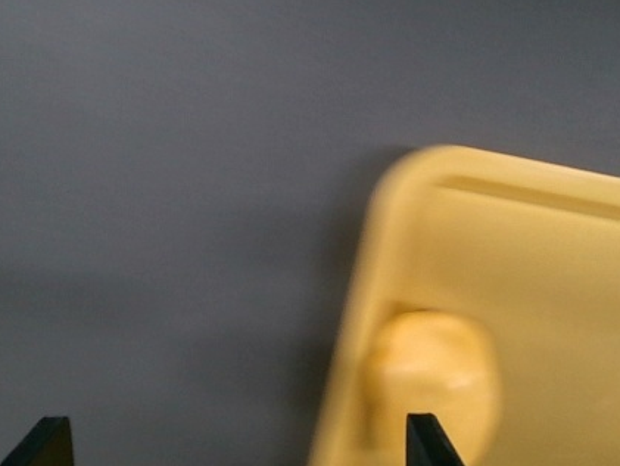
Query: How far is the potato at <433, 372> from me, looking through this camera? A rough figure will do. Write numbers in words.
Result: Two hundred ninety-three millimetres
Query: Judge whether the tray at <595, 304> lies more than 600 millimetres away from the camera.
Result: Nope
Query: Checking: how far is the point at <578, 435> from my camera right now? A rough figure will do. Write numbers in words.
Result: Three hundred forty-five millimetres
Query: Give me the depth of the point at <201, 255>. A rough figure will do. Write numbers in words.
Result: Three hundred thirteen millimetres
